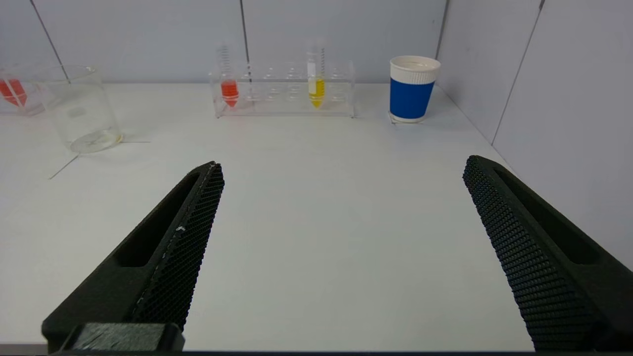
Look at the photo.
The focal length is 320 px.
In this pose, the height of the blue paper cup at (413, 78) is 9.1 centimeters.
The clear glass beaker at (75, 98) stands 10.5 centimeters high.
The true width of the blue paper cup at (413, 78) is 6.3 centimeters.
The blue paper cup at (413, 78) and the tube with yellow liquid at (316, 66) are 15.3 centimeters apart.
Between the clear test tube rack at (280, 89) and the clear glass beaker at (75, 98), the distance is 29.8 centimeters.
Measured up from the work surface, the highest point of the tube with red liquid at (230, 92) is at 7.6 centimeters.
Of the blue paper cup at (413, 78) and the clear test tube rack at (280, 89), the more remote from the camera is the clear test tube rack.
